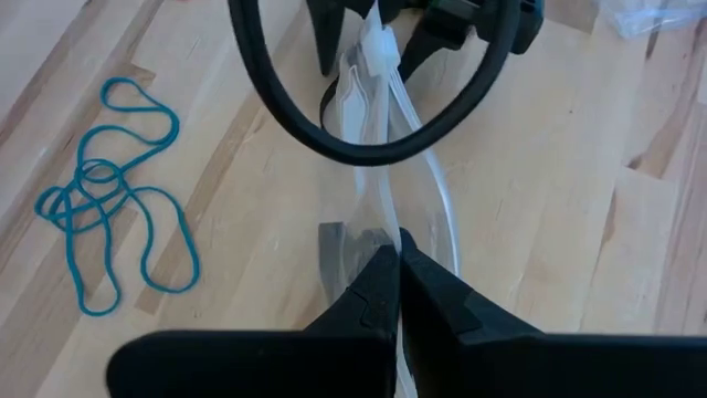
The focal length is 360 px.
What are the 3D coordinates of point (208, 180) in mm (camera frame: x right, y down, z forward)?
(-106, -15, 255)

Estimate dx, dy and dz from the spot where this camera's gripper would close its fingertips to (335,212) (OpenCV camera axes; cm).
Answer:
(-2.5, -1.2, 14.0)

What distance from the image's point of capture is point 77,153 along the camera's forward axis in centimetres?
25.8

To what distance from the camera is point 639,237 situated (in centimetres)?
24.5

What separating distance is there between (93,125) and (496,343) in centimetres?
31.8

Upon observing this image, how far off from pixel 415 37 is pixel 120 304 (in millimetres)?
257

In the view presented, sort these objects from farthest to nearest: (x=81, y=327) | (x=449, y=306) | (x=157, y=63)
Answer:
(x=157, y=63)
(x=81, y=327)
(x=449, y=306)

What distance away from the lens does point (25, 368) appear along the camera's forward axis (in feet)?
0.734

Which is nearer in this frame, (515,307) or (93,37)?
(515,307)

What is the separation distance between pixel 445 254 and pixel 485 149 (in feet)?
0.276

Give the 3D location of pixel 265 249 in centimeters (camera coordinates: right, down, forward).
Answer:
(-6.2, 3.2, 24.3)

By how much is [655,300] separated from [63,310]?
392 mm

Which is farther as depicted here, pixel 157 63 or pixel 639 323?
pixel 157 63

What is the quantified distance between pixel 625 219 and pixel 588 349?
0.271m

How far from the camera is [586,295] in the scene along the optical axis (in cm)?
23.6

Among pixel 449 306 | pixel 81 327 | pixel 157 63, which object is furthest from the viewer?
pixel 157 63

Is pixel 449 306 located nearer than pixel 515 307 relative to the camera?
Yes

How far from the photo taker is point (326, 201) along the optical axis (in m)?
0.251

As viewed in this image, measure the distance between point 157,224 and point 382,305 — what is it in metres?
0.229

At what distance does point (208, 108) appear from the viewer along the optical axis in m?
0.269

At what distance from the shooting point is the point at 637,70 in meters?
0.278

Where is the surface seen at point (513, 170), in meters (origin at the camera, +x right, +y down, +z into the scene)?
(0.113, -0.023, 0.257)

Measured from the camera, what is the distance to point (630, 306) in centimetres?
23.4

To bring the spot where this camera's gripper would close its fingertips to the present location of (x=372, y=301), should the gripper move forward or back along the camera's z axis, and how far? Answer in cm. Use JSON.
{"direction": "back", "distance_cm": 4.0}

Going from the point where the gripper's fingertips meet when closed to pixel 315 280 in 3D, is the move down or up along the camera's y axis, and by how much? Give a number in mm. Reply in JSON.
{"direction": "down", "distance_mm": 33}

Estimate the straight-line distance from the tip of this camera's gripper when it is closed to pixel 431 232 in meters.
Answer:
0.140

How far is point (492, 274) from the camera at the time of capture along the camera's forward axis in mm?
239
